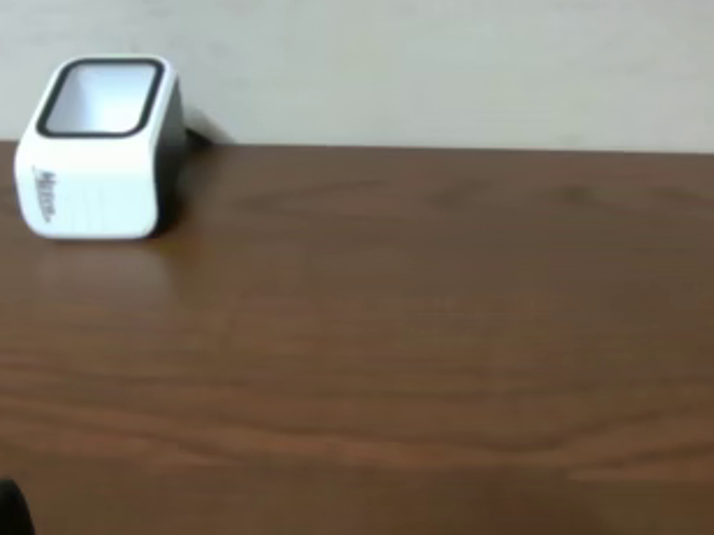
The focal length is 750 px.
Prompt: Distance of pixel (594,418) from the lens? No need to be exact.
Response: 34 cm

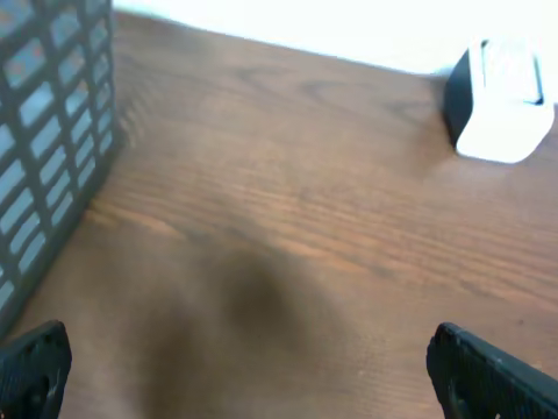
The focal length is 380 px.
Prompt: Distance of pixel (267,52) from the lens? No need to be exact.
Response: 52 cm

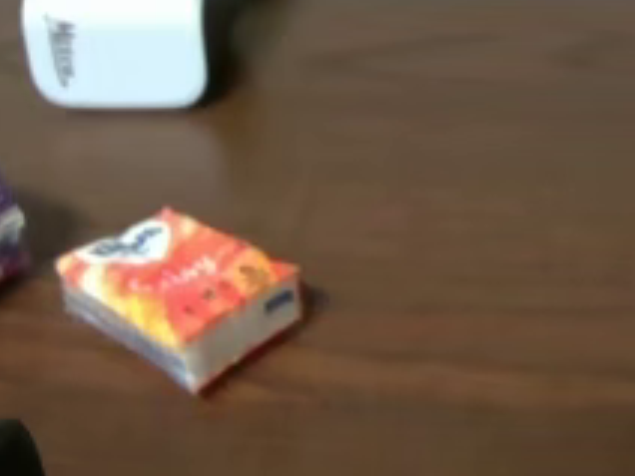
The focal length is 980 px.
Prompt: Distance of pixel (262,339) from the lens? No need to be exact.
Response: 35 cm

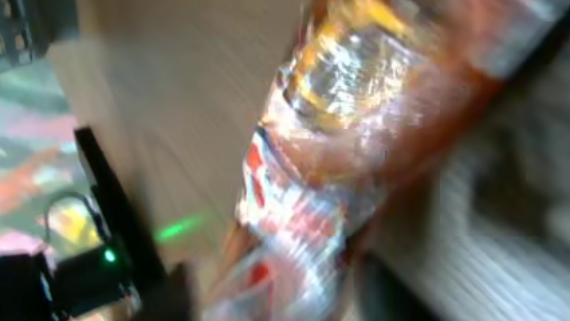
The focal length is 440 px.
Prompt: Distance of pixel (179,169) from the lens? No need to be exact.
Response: 27 cm

